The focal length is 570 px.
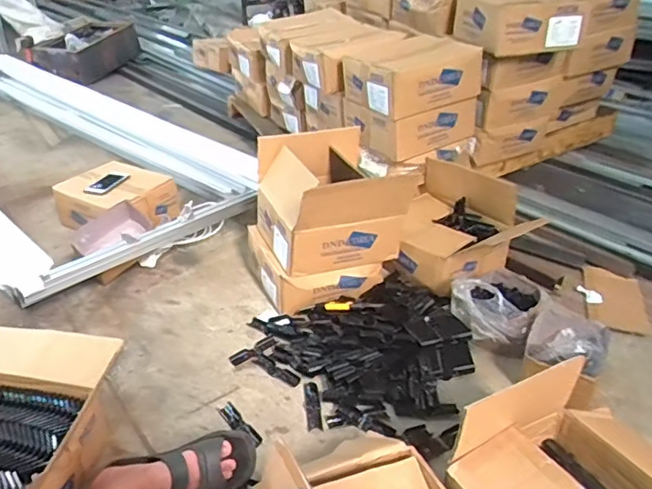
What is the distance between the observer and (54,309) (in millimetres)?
1479

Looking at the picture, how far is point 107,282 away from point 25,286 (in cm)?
25.3

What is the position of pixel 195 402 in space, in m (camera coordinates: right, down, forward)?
(-0.278, 0.336, 1.197)

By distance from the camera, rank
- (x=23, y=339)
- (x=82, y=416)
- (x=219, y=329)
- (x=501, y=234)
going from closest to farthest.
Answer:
(x=82, y=416) < (x=23, y=339) < (x=219, y=329) < (x=501, y=234)

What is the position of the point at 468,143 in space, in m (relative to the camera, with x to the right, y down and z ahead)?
(0.435, -0.309, 1.784)

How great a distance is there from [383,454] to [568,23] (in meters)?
1.311

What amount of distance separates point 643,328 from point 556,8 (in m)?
0.911

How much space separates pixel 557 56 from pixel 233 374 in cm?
132.4

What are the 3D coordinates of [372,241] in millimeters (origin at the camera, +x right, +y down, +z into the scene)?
(116, -6, 1435)

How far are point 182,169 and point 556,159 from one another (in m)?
1.385

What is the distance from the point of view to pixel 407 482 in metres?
0.939

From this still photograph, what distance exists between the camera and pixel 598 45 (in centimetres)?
175.7

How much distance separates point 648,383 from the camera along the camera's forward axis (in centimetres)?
131.2

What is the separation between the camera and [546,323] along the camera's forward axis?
4.531ft

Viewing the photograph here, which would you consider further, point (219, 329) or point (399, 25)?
point (399, 25)

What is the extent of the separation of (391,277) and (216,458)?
76.5cm

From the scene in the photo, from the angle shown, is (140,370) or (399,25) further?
(399,25)

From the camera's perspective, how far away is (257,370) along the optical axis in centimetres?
130.4

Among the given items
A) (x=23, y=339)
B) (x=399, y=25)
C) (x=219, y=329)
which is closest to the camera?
(x=23, y=339)

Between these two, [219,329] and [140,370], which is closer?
[140,370]

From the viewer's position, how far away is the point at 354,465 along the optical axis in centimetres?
94.6

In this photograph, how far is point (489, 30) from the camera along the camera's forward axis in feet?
5.550

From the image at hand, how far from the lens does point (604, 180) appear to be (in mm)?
2127
